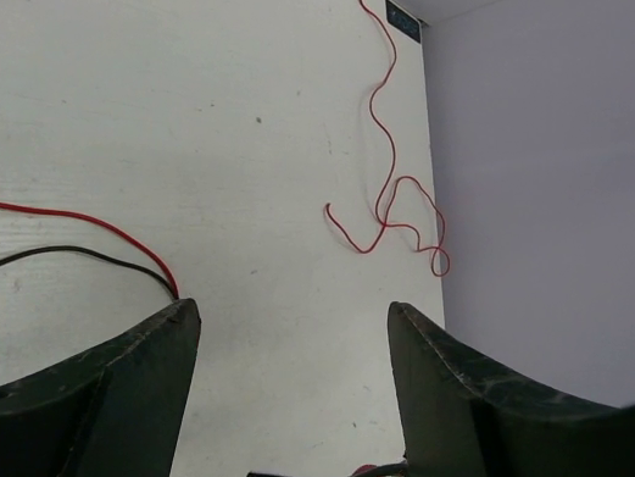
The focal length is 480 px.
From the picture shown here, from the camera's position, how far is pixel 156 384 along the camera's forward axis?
0.364ft

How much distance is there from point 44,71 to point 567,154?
652 millimetres

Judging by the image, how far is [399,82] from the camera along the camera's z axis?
68.8cm

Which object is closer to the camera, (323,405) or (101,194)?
(101,194)

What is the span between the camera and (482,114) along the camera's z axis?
0.751 meters

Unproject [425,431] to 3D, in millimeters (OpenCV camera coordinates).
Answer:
(23, 42, 102)

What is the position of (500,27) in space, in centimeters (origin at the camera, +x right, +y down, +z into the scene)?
(27.4, -31.6, 73.0)

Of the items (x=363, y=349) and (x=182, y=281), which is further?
(x=363, y=349)

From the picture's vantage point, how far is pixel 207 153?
39.8cm

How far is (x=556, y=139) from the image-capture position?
0.691 m

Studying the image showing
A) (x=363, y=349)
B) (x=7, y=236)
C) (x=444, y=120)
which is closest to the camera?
(x=7, y=236)

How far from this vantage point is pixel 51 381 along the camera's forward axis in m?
0.083

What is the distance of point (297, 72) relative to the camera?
504 millimetres

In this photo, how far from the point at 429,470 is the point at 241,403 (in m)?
0.335

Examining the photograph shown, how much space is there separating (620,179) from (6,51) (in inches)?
27.44

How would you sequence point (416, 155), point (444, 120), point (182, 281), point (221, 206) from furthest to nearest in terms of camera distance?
point (444, 120) → point (416, 155) → point (221, 206) → point (182, 281)

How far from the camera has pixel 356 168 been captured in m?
0.580

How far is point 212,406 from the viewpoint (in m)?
0.381

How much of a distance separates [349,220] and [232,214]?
183 mm

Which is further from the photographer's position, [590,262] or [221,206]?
[590,262]

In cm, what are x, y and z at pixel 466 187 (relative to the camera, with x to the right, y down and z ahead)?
(23.6, -8.1, 76.8)

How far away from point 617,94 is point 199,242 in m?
0.594

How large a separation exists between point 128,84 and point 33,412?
1.065 ft
